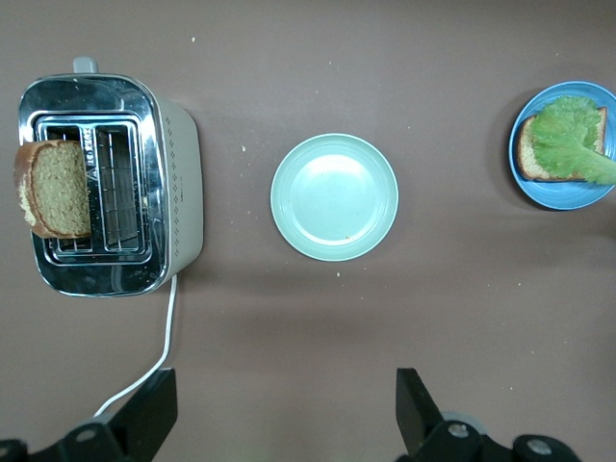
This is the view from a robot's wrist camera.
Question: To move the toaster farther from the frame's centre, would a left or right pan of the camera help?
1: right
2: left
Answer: 1

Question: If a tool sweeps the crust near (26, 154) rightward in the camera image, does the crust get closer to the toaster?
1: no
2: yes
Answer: 2

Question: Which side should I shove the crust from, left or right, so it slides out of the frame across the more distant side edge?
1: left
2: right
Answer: 1

